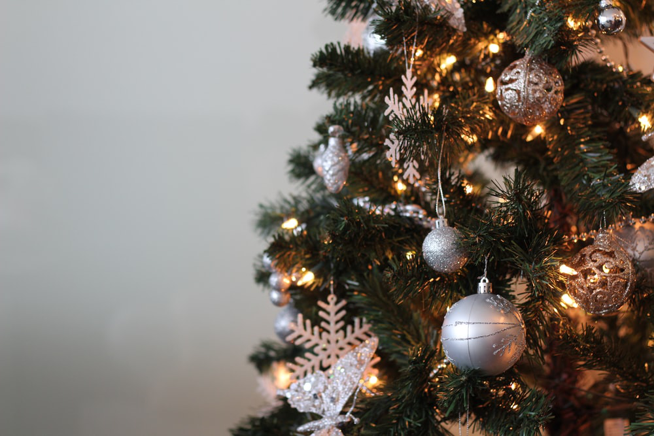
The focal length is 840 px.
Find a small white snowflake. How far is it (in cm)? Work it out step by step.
Position in the image: (401, 113)
Endpoints: (402, 176), (409, 67)
Apparent size = √((409 - 402)² + (176 - 67)²) = 109 px
Actual size ≈ 9.9 cm
Depth = focal length × actual size / apparent size = 840 × 9.9 / 109 = 76.3 cm
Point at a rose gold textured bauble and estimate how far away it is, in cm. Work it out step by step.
Position in the image: (601, 276)
Endpoints: (595, 314), (608, 234)
Apparent size = √((608 - 595)² + (314 - 234)²) = 81 px
Actual size ≈ 7.0 cm
Depth = focal length × actual size / apparent size = 840 × 7.0 / 81 = 72.6 cm
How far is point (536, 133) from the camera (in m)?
0.87
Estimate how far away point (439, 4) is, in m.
0.79
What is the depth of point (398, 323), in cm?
87.6
